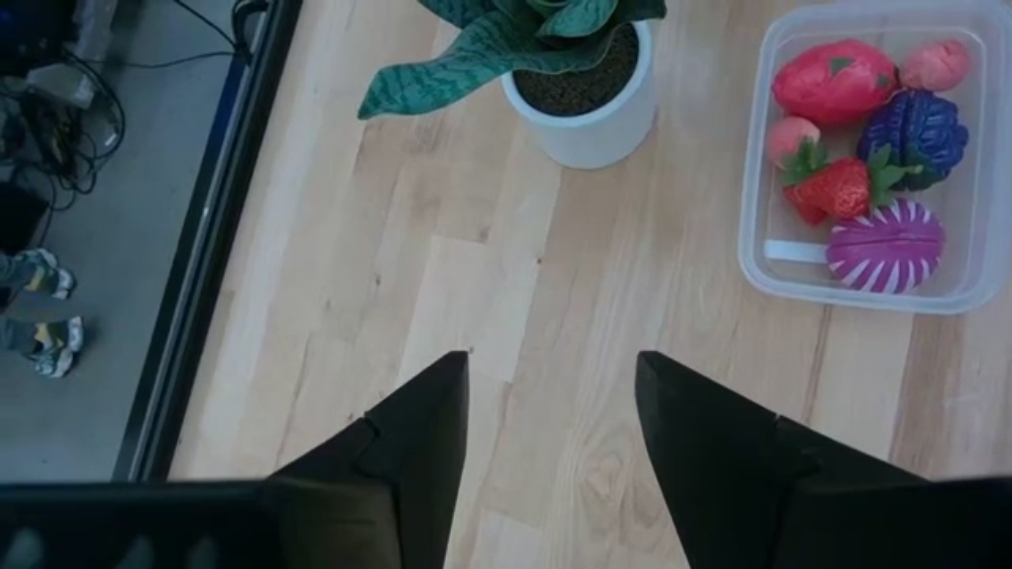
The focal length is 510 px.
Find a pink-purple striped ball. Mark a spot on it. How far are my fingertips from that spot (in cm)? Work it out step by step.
Where the fingertips would meet: pixel (557, 378), depth: about 11.0 cm
Pink-purple striped ball: pixel (884, 252), depth: about 27.8 cm
Forward = object depth - fingertip depth = 27.8 - 11.0 = 16.8 cm
Right of the fingertips: about 19.5 cm
Down from the fingertips: about -3.9 cm
Total distance = sqrt(forward^2 + right^2 + down^2) = sqrt(16.8^2 + 19.5^2 + (-3.9)^2) = 26.0 cm
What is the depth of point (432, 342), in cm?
40.3
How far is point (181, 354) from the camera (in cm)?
46.5
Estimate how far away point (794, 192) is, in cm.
31.0
